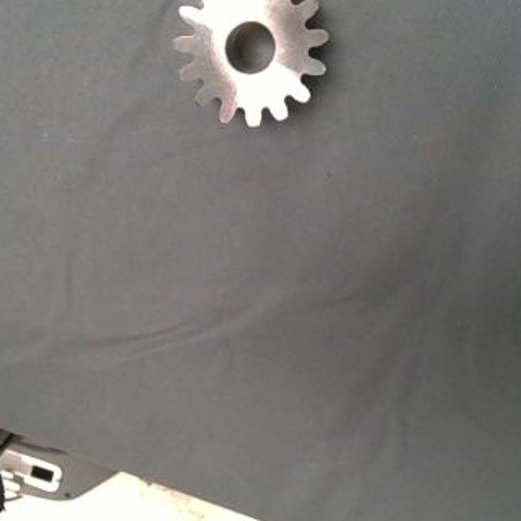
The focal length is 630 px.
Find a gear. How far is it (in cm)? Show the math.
Location: (245, 4)
Edge pixels: (201, 81), (306, 0)
Apparent size = √((306 - 201)² + (81 - 0)²) = 133 px
Real size ≈ 4.1 cm
Depth = focal length × real size / apparent size = 630 × 4.1 / 133 = 19.4 cm
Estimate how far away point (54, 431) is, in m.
0.319
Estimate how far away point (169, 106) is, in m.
0.238
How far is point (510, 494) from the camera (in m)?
0.308
